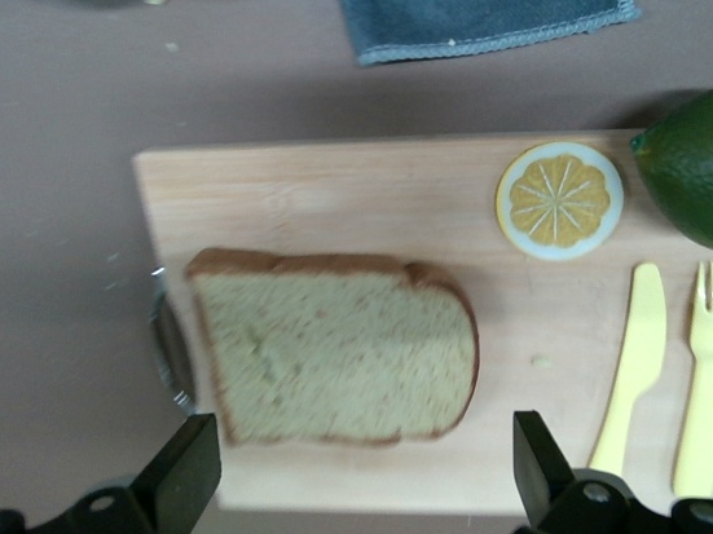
The true width of the bread is 0.141 m.
Measured across, the slice @ column 559, row 199 comes to 0.059 m.
The cutting board has a depth from the camera of 0.243 m.
The depth of the slice @ column 559, row 199 is 0.235 m.
Seen from the camera, the bread lies at a depth of 0.260 m.
